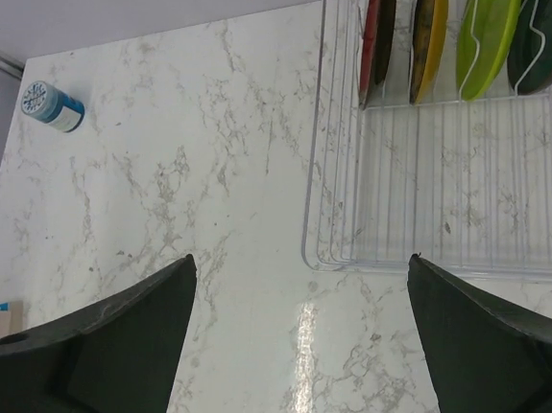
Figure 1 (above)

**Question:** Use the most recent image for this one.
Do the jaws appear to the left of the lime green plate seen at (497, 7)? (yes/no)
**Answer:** yes

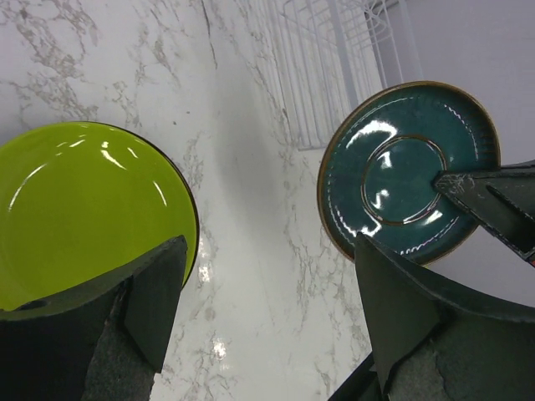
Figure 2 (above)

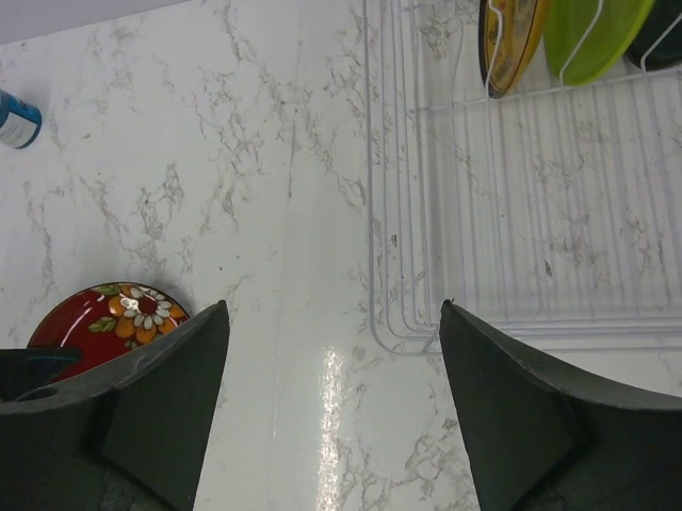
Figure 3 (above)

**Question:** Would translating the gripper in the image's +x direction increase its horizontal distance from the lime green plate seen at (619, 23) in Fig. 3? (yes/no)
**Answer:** no

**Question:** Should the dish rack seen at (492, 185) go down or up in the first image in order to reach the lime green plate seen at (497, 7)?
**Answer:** up

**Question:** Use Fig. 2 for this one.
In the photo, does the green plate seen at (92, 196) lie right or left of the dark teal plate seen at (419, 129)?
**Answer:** left

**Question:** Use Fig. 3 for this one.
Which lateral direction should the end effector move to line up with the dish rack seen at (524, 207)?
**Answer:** right

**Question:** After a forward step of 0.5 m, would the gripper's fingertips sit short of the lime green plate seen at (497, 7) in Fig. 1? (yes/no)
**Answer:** no

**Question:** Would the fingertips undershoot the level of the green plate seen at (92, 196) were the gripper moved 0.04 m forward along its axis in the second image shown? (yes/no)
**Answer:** yes

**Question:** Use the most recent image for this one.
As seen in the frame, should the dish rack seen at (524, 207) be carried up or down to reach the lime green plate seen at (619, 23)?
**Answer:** up

